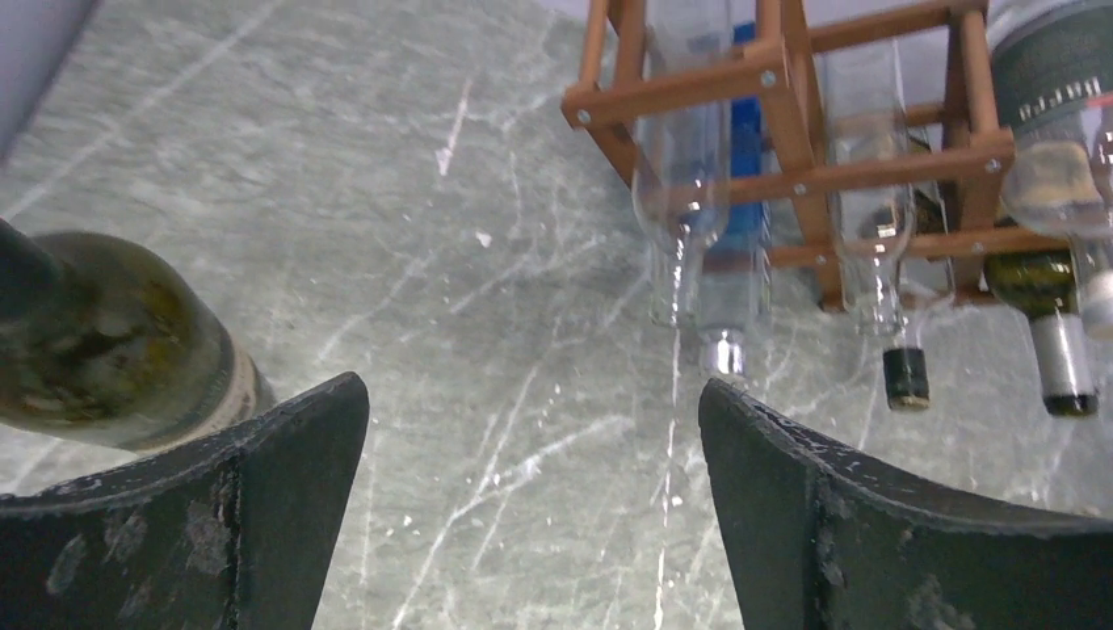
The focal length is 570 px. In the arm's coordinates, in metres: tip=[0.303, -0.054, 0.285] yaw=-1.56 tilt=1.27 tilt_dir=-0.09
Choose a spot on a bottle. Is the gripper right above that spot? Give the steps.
Bottle: at (129, 374)
Spot straight below the gripper: (425, 476)
Offset right in the picture ≈ -0.123 m
Offset up in the picture ≈ 0.012 m
Picture right, in the arm's axes = (cos(yaw), sin(yaw)) = (cos(-1.56), sin(-1.56)) = (0.011, -1.000)
Picture up, in the arm's axes = (-sin(yaw), cos(yaw)) = (1.000, 0.011)
Move = offset right × picture right + offset up × picture up = -0.123 × (0.011, -1.000) + 0.012 × (1.000, 0.011) = (0.011, 0.123) m
Goal = tip + move = (0.303, -0.054) + (0.011, 0.123) = (0.314, 0.069) m
Length of the move = √(0.011² + 0.123²) = 0.123 m
Lined up (within 0.02 m)? 0.123 ≥ 0.02, so no
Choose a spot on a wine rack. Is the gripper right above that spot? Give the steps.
Wine rack: at (767, 71)
Spot straight below the gripper: (425, 476)
Offset right in the picture ≈ 0.130 m
Offset up in the picture ≈ 0.185 m
Picture right, in the arm's axes = (cos(yaw), sin(yaw)) = (cos(-1.56), sin(-1.56)) = (0.011, -1.000)
Picture up, in the arm's axes = (-sin(yaw), cos(yaw)) = (1.000, 0.011)
Move = offset right × picture right + offset up × picture up = 0.130 × (0.011, -1.000) + 0.185 × (1.000, 0.011) = (0.186, -0.128) m
Goal = tip + move = (0.303, -0.054) + (0.186, -0.128) = (0.489, -0.182) m
Length of the move = √(0.186² + (-0.128)²) = 0.226 m
Lined up (within 0.02 m)? 0.226 ≥ 0.02, so no
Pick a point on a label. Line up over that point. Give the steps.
Label: at (1049, 64)
Spot straight below the gripper: (425, 476)
Offset right in the picture ≈ 0.326 m
Offset up in the picture ≈ 0.233 m
Picture right, in the arm's axes = (cos(yaw), sin(yaw)) = (cos(-1.56), sin(-1.56)) = (0.011, -1.000)
Picture up, in the arm's axes = (-sin(yaw), cos(yaw)) = (1.000, 0.011)
Move = offset right × picture right + offset up × picture up = 0.326 × (0.011, -1.000) + 0.233 × (1.000, 0.011) = (0.237, -0.323) m
Goal = tip + move = (0.303, -0.054) + (0.237, -0.323) = (0.540, -0.377) m
Length of the move = √(0.237² + (-0.323)²) = 0.401 m
Lined up before moving (within 0.02 m)? 0.401 ≥ 0.02, so no
